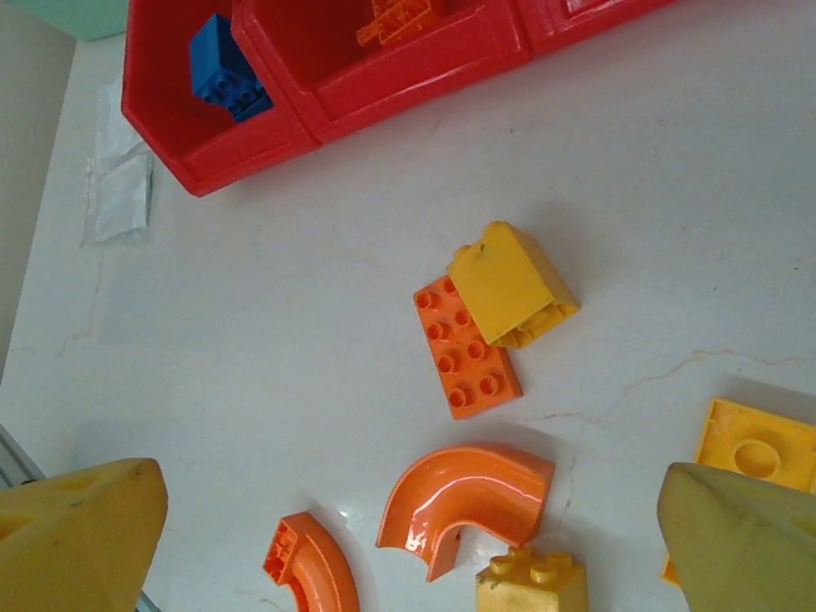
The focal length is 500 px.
<question>To pick up the yellow brick seen at x=510, y=284, how wide is it across? (Unit: cm)</question>
<answer>around 4.1 cm</answer>
<question>Not the pixel distance, the real one: how far is the orange flat brick seen at x=466, y=346 from the orange arch seen at x=466, y=501? (Unit: cm)</question>
<answer>around 6.6 cm</answer>
<question>Which is further into the scene, the smaller arch seen at x=309, y=566 or the yellow brick seen at x=510, y=284?</question>
<answer>the smaller arch</answer>
<question>What's the camera depth reading for the orange flat brick seen at x=466, y=346? (Unit: cm)</question>
<answer>around 22.0 cm</answer>
